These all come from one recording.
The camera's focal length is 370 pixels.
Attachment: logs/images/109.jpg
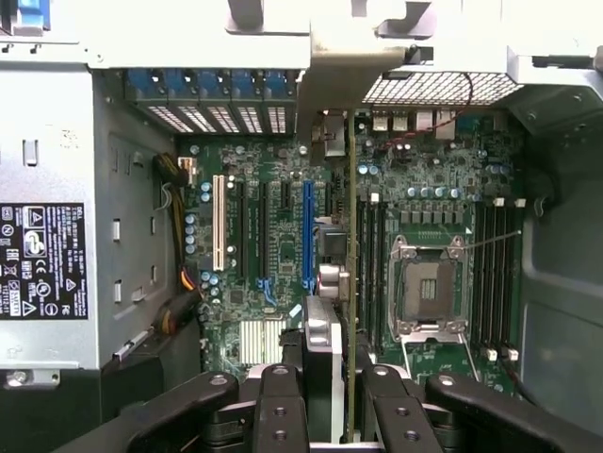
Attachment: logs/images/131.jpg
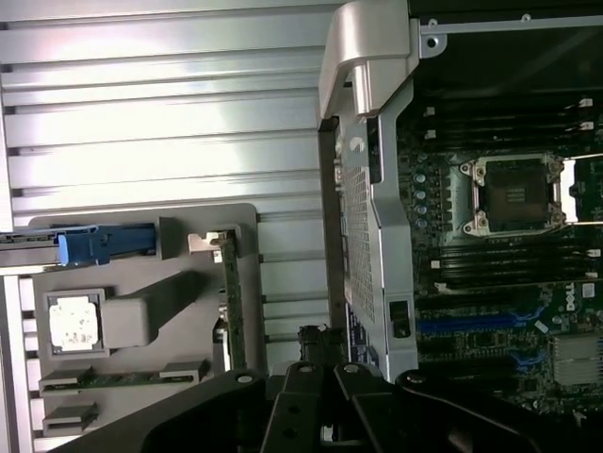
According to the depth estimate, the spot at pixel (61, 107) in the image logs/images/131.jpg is thirty-six centimetres from the camera.
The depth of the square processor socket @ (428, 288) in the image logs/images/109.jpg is thirty-five centimetres.
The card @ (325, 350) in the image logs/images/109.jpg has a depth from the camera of twelve centimetres.
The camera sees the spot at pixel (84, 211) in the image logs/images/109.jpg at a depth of twenty centimetres.
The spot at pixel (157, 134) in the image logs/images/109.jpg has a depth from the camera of twenty-nine centimetres.
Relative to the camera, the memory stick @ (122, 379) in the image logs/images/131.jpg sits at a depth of thirty-four centimetres.
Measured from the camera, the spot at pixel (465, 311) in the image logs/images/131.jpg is thirty-five centimetres away.
